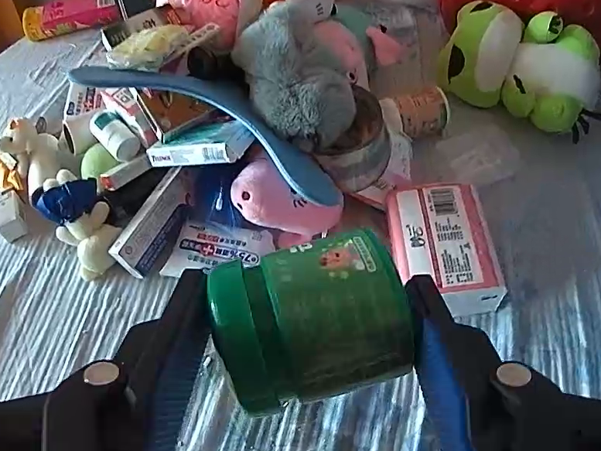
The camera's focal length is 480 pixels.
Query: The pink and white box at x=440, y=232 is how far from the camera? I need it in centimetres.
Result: 40.2
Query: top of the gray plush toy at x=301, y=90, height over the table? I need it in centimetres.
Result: 16.3
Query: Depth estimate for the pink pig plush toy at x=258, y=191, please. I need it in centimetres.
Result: 40.6
